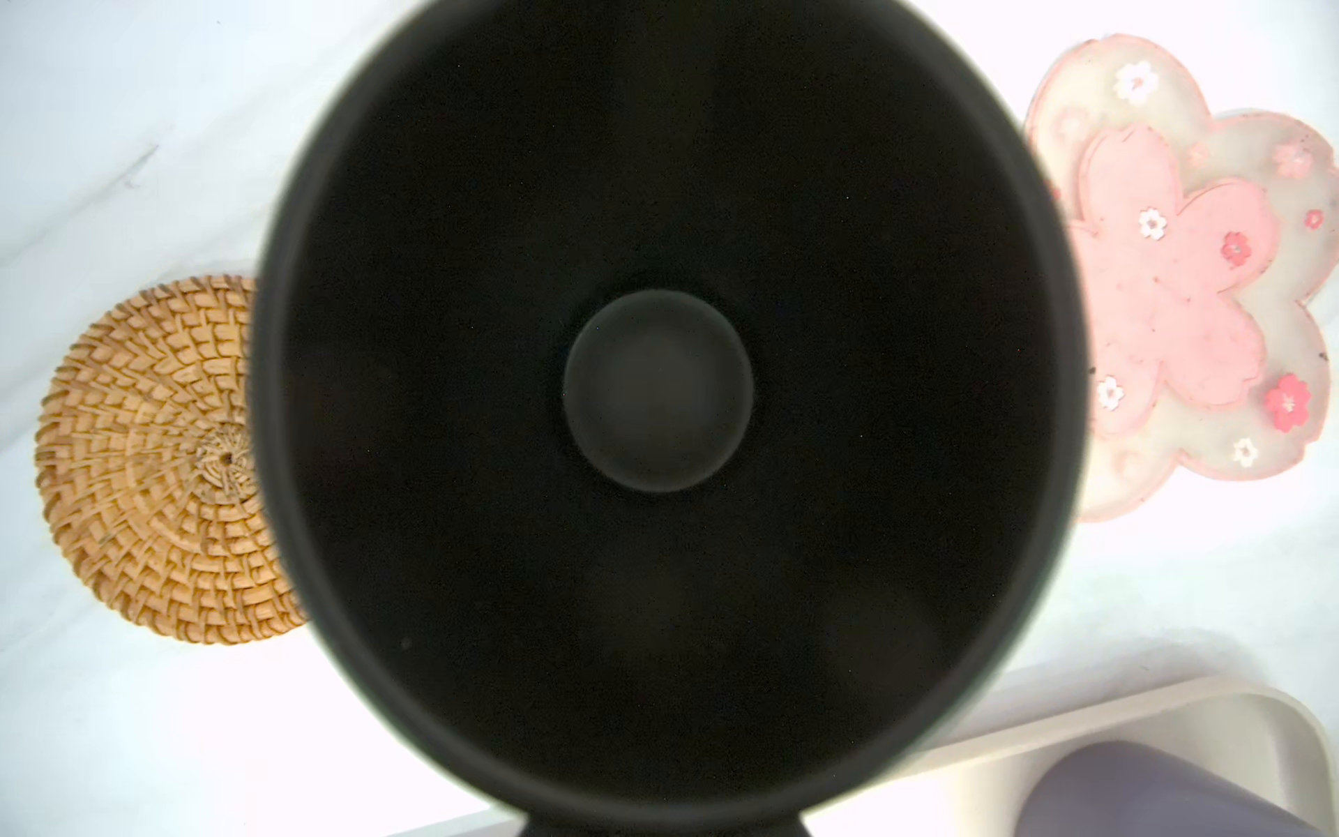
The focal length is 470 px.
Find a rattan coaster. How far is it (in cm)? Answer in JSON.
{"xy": [152, 464], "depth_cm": 14.5}
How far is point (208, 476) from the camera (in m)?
0.15
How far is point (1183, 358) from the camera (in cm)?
16.4
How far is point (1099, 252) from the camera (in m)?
0.16
